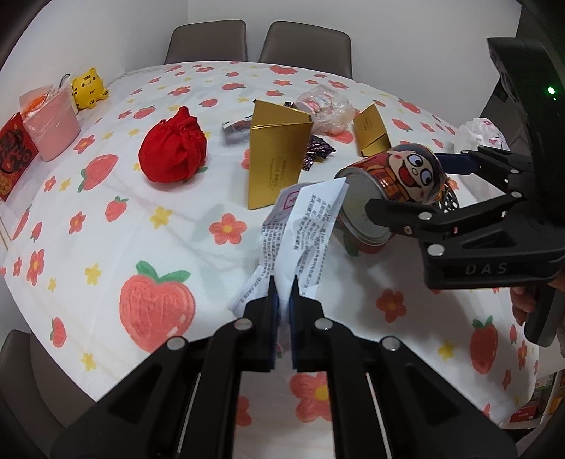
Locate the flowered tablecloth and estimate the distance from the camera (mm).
(148, 226), 194mm
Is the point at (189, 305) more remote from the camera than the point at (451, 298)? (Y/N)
N.
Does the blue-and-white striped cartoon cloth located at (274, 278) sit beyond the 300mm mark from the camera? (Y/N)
Blue-and-white striped cartoon cloth not found.
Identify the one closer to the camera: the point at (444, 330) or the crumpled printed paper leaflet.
crumpled printed paper leaflet
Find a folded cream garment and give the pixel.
No folded cream garment in view.
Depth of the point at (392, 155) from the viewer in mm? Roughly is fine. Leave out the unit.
140
